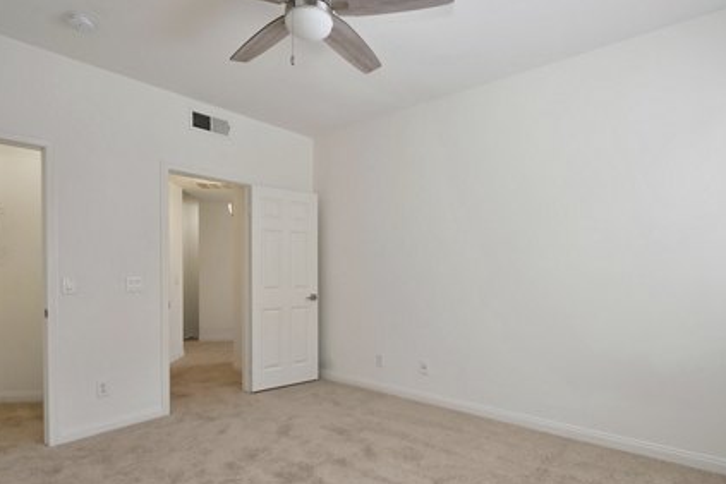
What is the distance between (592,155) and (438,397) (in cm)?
236

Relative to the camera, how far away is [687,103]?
104 inches

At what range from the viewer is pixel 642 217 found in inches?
109

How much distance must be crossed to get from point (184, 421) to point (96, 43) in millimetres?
2847

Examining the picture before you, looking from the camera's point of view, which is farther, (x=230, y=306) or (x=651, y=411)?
(x=230, y=306)

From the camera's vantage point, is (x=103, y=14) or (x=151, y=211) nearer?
(x=103, y=14)

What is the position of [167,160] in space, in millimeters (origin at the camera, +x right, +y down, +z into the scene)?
(-1671, -682, 3626)

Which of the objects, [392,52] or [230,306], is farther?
[230,306]

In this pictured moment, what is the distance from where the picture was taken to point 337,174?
15.5 feet

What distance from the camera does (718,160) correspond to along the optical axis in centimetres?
252

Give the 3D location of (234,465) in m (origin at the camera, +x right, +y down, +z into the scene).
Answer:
(-0.81, 1.41, 2.51)

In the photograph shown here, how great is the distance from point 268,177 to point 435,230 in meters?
1.87

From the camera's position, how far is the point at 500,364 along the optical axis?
3.33 meters

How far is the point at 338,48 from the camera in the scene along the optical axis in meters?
2.41

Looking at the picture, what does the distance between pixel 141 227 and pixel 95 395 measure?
134cm

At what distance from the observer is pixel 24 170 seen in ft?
13.2

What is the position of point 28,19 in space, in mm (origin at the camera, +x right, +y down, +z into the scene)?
(-2058, -1355, 2681)

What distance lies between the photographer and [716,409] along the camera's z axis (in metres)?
2.41

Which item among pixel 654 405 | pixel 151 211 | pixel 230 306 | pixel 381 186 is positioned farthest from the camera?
pixel 230 306

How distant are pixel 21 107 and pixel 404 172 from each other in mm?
2992

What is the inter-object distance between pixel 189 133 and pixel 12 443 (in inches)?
108

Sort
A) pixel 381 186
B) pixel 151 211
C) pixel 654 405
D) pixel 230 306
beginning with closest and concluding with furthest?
pixel 654 405
pixel 151 211
pixel 381 186
pixel 230 306

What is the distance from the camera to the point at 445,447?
9.13 feet
